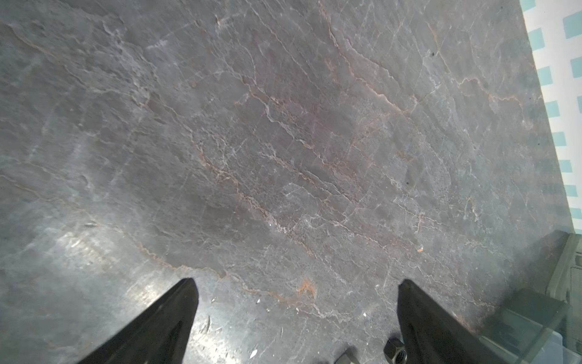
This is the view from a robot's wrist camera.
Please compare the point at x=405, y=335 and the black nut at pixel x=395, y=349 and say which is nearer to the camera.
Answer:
The point at x=405, y=335
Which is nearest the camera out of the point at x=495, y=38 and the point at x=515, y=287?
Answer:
The point at x=495, y=38
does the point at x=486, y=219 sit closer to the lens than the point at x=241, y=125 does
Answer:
No
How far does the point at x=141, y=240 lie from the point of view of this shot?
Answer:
12.2 centimetres
